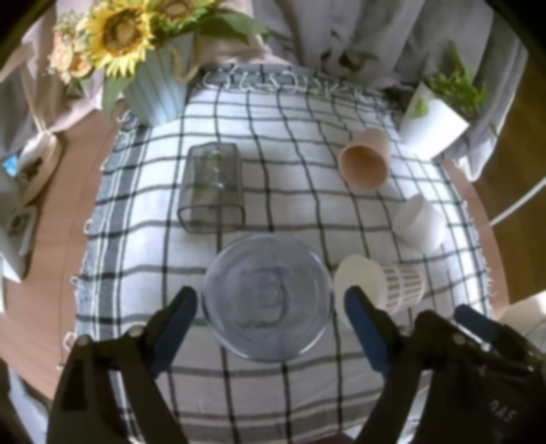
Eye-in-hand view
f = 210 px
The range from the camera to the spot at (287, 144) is 0.305 meters.
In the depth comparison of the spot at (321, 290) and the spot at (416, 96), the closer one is the spot at (321, 290).
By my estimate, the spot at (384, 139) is 0.267 meters from the camera.
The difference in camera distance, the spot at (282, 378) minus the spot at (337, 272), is -0.043 meters.
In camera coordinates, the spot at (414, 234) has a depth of 0.224 meters.
